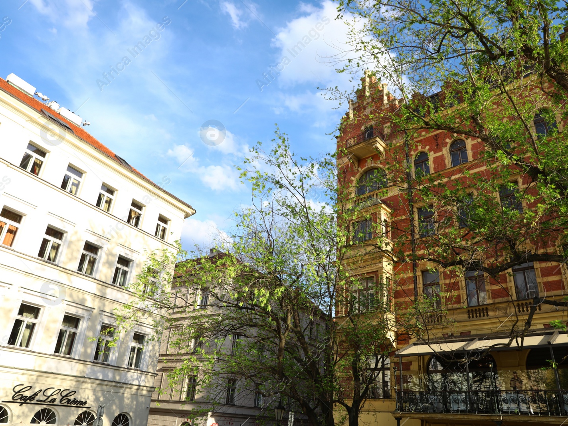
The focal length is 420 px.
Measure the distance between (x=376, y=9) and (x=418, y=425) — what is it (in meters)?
14.5

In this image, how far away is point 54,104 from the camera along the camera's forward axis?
26336 mm

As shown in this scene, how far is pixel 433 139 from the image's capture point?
21.1 meters

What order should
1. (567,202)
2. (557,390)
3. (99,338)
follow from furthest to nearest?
(99,338), (557,390), (567,202)

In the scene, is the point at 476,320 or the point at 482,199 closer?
the point at 482,199

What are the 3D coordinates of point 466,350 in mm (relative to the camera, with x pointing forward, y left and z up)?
(12685, -5608, -4241)

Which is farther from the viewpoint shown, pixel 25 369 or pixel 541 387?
pixel 25 369

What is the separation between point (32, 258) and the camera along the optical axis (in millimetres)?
17910

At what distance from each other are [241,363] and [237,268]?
372cm

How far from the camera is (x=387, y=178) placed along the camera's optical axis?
46.4 ft

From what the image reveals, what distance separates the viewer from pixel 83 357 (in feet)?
62.4

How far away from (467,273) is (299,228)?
8.05 meters

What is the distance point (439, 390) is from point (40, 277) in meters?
16.7

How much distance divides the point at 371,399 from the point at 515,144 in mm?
11588

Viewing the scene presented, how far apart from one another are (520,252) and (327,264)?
605 centimetres

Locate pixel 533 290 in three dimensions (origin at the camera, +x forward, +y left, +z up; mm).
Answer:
(15423, -9362, -2911)

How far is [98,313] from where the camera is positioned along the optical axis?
20089 millimetres

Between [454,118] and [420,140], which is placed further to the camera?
[420,140]

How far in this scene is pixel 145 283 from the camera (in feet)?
51.1

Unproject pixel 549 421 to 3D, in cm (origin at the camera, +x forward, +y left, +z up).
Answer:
(1201, -778, -609)

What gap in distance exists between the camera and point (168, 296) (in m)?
16.1

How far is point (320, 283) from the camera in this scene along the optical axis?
1416cm

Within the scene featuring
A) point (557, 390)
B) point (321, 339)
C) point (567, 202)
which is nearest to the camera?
point (567, 202)
